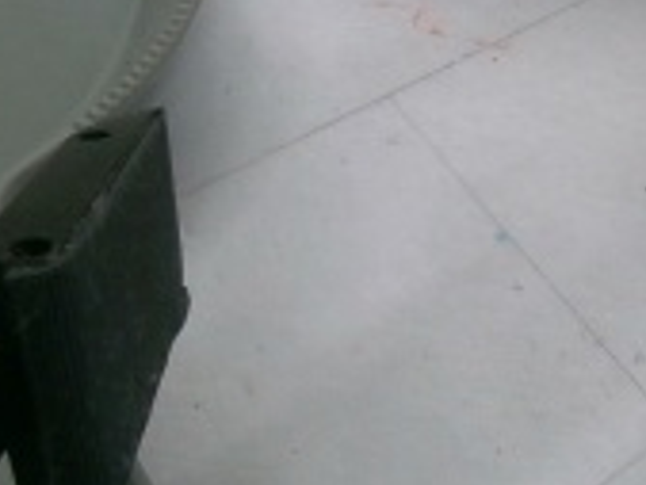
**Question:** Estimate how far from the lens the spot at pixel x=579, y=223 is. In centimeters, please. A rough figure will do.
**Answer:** 17 cm

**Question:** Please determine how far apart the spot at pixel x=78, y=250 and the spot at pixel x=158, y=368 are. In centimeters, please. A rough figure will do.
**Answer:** 3 cm

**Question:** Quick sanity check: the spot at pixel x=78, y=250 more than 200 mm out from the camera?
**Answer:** No

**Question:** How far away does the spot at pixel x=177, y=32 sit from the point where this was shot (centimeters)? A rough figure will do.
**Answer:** 15 cm

